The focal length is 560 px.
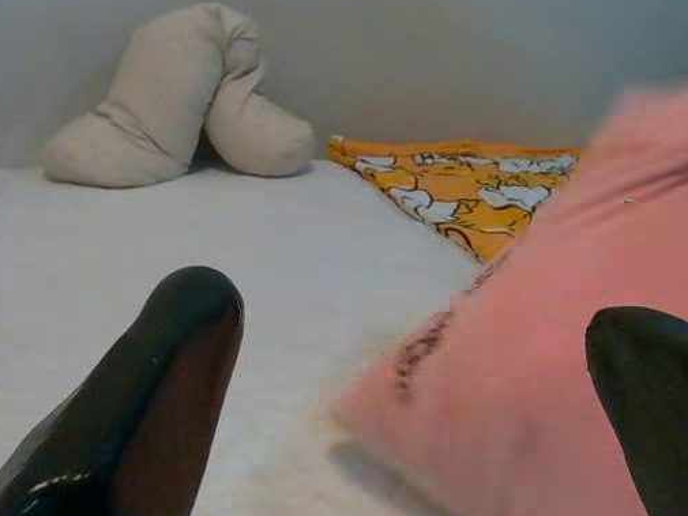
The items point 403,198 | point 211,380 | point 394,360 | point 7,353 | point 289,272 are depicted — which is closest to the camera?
point 211,380

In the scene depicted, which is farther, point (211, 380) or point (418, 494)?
point (418, 494)

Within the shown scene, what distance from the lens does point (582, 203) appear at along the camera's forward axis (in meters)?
0.307

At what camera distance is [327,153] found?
1217 mm

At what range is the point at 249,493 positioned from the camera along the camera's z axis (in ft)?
1.140

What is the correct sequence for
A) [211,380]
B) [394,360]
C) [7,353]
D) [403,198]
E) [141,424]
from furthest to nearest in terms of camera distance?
[403,198] → [7,353] → [394,360] → [211,380] → [141,424]

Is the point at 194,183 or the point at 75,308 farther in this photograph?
the point at 194,183

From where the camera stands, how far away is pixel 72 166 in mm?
911

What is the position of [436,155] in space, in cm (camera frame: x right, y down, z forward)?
(20.4, -22.2, 121.6)

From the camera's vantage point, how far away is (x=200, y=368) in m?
0.082

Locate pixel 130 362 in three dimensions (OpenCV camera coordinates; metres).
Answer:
(-0.027, 0.013, 0.071)

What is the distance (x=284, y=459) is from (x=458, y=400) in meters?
0.143

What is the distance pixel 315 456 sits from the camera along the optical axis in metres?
0.380

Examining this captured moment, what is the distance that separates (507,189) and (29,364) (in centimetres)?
78.9

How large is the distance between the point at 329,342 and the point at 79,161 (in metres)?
0.610

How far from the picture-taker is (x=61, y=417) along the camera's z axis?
6.4 cm

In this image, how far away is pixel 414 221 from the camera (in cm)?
85.3

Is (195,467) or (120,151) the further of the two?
(120,151)

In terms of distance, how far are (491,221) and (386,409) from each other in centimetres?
56.6

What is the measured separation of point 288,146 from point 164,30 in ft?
0.915

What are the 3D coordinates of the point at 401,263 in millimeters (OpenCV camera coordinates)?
(74, 8, 711)

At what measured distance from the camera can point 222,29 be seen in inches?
38.01

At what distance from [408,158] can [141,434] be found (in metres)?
1.143
